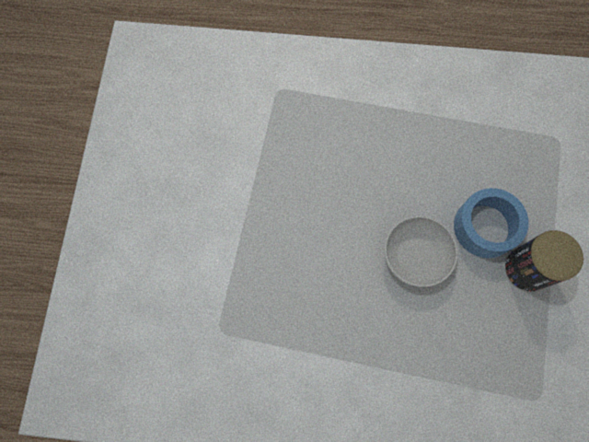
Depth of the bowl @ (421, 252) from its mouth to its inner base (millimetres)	35
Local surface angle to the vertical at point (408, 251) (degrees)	90
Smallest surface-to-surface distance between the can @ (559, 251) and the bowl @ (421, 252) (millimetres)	87
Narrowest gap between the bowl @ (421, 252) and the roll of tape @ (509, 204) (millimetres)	18
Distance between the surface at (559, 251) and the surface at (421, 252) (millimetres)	203
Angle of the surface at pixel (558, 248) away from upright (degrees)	90
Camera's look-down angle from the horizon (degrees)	74
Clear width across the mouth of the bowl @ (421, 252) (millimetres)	109
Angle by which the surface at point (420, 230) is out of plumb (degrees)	50
